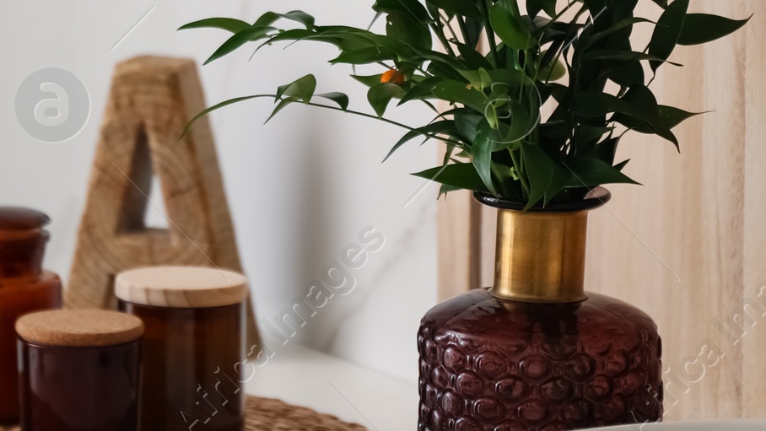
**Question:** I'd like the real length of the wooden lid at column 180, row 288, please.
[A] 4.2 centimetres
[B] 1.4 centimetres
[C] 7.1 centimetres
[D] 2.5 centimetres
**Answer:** C

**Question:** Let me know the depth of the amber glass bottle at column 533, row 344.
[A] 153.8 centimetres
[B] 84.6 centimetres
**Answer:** A

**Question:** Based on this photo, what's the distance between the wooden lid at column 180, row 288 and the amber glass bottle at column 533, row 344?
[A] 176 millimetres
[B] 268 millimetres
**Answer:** B

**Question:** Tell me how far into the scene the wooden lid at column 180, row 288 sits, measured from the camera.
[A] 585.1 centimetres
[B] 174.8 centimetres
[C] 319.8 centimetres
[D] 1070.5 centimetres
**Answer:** B

